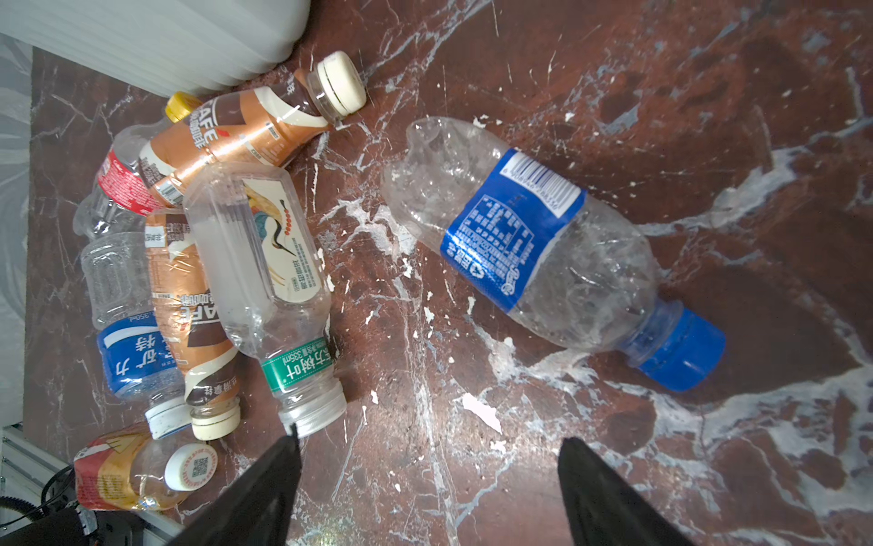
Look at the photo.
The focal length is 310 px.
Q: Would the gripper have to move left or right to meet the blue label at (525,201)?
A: Right.
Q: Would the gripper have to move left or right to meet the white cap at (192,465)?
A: Left.
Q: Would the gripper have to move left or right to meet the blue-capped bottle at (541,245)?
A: Right.
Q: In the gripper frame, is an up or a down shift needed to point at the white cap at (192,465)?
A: Down.
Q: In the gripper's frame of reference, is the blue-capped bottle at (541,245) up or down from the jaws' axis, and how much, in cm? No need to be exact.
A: Up 4 cm.
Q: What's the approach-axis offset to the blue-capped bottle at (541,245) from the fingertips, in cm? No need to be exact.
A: 7 cm.
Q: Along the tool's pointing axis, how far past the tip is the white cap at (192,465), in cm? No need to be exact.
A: 9 cm.
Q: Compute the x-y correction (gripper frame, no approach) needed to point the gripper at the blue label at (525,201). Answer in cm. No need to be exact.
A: Right 4 cm, then up 5 cm.
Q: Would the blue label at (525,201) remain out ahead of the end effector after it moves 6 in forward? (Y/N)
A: N.
